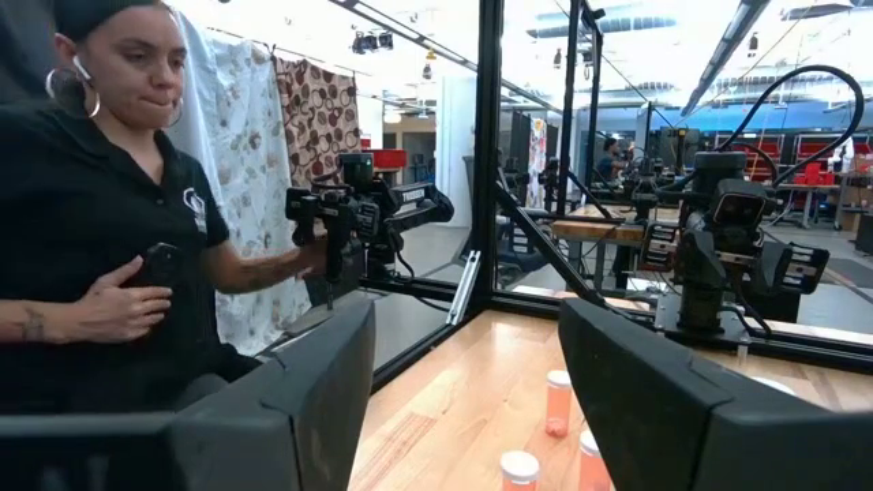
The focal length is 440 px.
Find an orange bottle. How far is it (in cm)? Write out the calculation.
Pixel: (559, 403)
Endpoints: (558, 437), (560, 371)
Span in the image = sqrt((560 - 558)**2 + (437 - 371)**2) = 66 px
True span ~ 6.4 cm
Distance = focal length * true span / span in the image = 440 * 6.4 / 66 = 42.7 cm
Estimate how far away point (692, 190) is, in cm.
58.8
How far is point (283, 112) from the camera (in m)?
2.656
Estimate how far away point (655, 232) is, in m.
0.553
